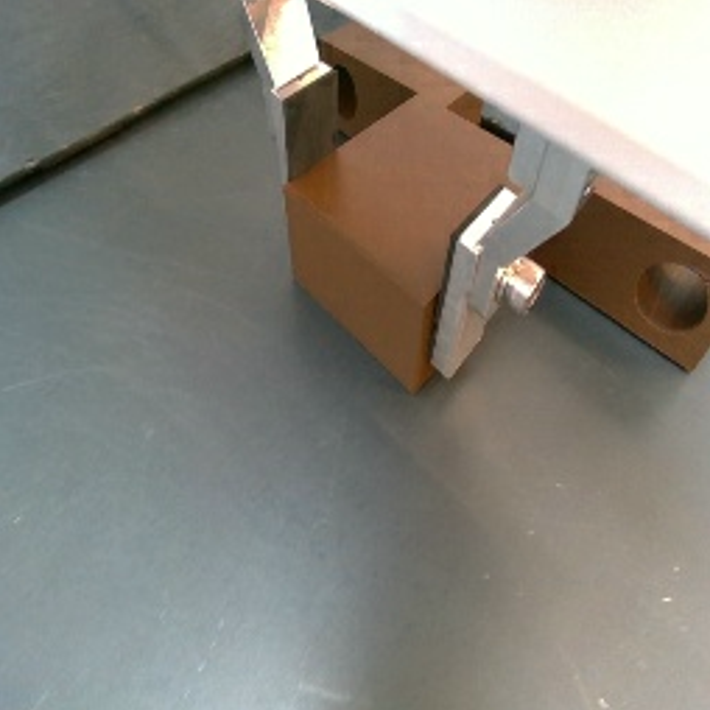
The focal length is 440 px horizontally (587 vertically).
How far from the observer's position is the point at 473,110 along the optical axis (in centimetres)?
20.8

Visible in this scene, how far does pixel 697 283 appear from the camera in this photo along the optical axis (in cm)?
16.5

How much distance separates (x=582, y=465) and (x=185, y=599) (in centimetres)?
11.3

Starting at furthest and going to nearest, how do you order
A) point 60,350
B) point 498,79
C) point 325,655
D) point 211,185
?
point 211,185
point 60,350
point 325,655
point 498,79

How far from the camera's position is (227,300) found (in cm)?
16.1

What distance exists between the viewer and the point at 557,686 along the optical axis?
9.9 cm

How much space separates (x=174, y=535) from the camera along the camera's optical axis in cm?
11.6

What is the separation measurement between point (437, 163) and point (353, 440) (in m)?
0.088

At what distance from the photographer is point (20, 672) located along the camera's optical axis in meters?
0.099

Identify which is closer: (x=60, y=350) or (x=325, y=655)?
(x=325, y=655)

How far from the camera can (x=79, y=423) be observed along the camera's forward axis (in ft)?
0.436

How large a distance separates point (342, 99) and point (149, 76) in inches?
3.96

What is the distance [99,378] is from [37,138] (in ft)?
0.368

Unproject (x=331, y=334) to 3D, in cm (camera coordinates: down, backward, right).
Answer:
(-0.5, -15.3, -0.8)

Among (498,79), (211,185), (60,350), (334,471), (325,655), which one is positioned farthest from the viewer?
(211,185)

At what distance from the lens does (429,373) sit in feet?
0.465

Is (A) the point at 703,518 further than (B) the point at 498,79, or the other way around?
(A) the point at 703,518

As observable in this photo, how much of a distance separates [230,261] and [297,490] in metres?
0.082

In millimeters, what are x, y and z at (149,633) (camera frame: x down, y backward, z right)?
(50, -103, -49)

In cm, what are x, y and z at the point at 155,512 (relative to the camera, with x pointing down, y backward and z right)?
(3.3, -11.9, -5.5)

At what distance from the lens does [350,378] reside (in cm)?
14.3

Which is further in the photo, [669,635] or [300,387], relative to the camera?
[300,387]

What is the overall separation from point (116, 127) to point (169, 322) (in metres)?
0.111
